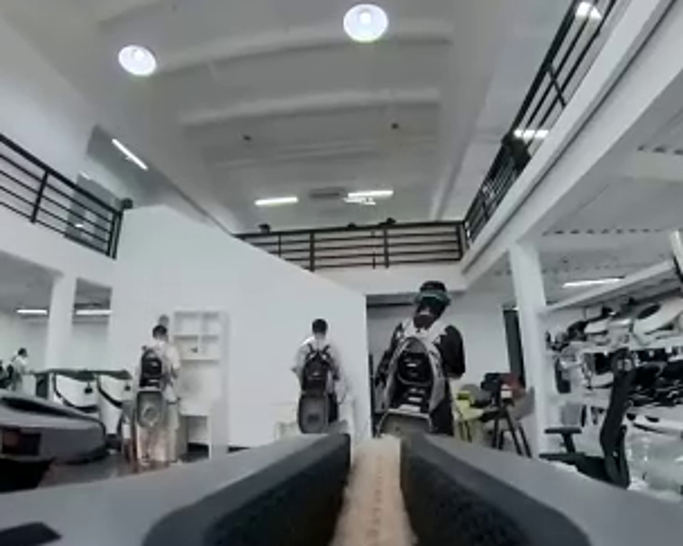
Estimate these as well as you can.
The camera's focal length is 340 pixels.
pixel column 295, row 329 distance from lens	4405 mm
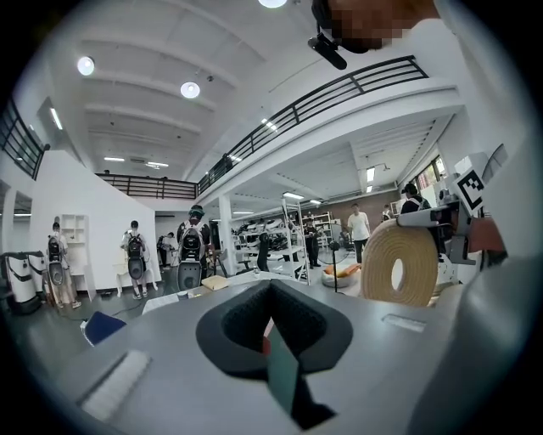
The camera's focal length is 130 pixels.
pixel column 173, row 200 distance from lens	4350 mm
